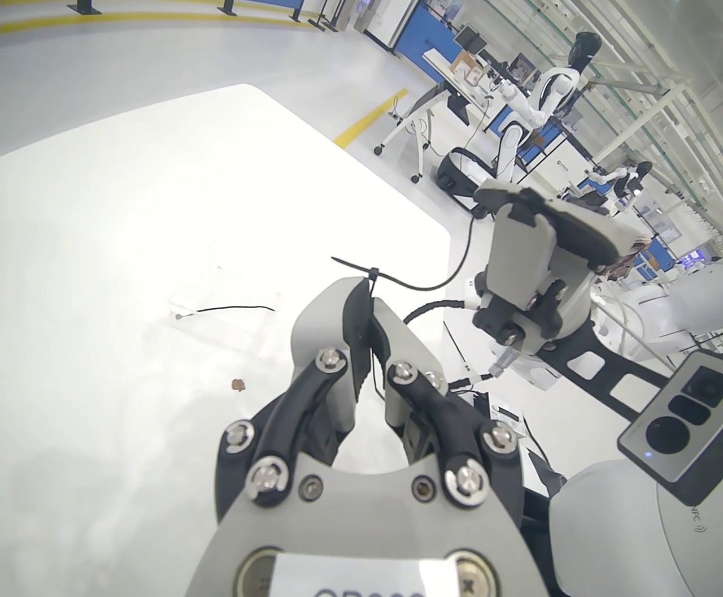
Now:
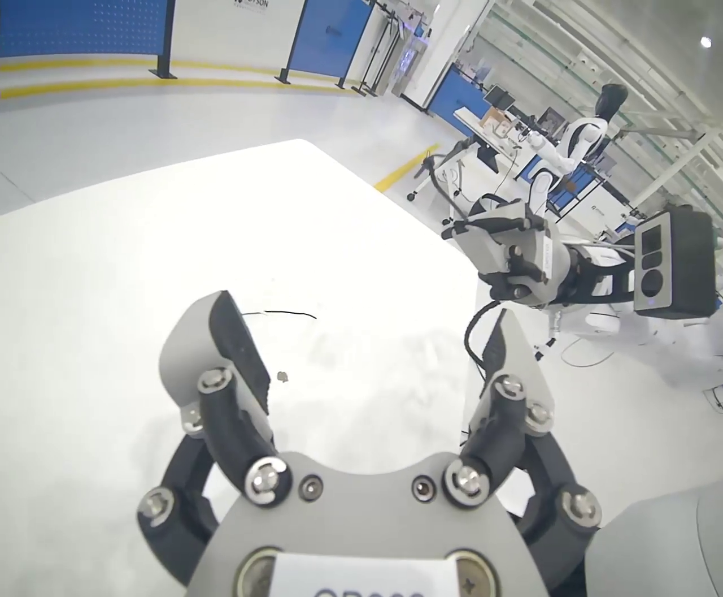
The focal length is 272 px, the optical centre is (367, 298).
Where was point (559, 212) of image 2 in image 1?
[526, 167]
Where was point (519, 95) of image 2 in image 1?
[490, 38]
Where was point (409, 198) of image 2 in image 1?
[376, 152]
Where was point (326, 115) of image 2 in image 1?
[279, 53]
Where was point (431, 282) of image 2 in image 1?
[400, 255]
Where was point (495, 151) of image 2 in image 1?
[465, 101]
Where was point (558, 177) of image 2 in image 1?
[528, 131]
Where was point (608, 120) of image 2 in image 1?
[580, 71]
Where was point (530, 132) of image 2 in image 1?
[502, 81]
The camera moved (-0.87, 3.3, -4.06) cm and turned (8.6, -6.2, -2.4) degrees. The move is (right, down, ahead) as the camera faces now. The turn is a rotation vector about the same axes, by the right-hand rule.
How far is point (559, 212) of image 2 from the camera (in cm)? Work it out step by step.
In image 1: (526, 167)
Lens distortion: small
Without the rotation = (526, 167) rotated by (-8.6, 6.2, 2.4) degrees = (562, 214)
Disparity in x = 562 − 559 = 3 px, too small to triangulate
Depth by eye ≈ 357.1 cm
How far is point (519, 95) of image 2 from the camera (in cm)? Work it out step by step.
In image 1: (490, 38)
Lens distortion: too large to triangulate
Depth by eye ≈ 457.5 cm
